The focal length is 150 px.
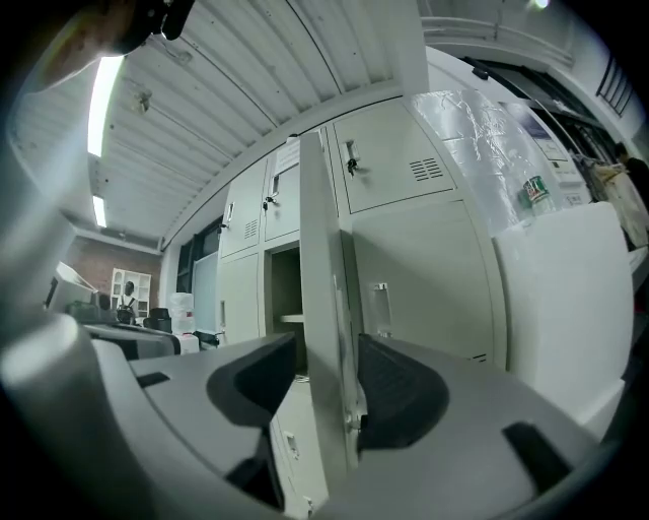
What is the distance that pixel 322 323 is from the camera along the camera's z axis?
9.9 centimetres

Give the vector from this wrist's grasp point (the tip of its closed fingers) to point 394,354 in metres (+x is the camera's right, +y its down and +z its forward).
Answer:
(0.042, -0.005, -0.039)

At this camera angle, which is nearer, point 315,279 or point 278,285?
point 315,279

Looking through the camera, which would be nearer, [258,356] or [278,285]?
[258,356]

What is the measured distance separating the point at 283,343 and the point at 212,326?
102.76 inches

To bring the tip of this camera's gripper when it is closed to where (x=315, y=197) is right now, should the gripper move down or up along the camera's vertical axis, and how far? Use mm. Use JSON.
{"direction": "up", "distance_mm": 103}

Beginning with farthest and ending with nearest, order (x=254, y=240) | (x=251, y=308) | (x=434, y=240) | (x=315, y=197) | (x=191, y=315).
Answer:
(x=191, y=315) → (x=254, y=240) → (x=251, y=308) → (x=434, y=240) → (x=315, y=197)

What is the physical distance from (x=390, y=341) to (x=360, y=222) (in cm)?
30.5

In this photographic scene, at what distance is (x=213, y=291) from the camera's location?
199.1 cm

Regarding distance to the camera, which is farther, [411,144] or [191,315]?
[191,315]

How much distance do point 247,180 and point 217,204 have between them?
1885mm

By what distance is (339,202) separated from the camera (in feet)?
1.269

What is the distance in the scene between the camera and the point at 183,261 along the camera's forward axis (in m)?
2.858

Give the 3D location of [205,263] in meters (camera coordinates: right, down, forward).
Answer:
(-2.092, 0.044, 2.286)

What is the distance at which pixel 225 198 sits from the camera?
186.5 centimetres

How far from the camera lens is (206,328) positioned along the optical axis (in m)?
1.964

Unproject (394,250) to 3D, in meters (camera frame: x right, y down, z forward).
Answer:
(0.145, -0.022, 0.304)

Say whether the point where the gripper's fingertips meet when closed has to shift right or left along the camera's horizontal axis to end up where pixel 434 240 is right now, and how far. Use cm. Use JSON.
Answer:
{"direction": "right", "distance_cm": 22.6}

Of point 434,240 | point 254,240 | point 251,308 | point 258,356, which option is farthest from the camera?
point 254,240

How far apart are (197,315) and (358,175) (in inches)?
125.67

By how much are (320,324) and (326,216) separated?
0.255 ft

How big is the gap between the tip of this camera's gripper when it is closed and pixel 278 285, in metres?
0.425

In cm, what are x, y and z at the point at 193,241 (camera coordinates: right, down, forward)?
(-271.4, -40.7, 257.6)

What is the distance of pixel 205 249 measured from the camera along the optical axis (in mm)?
2479

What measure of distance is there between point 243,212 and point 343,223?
1.479 feet

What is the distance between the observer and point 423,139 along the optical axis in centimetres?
31.3

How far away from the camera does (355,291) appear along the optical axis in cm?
32.5
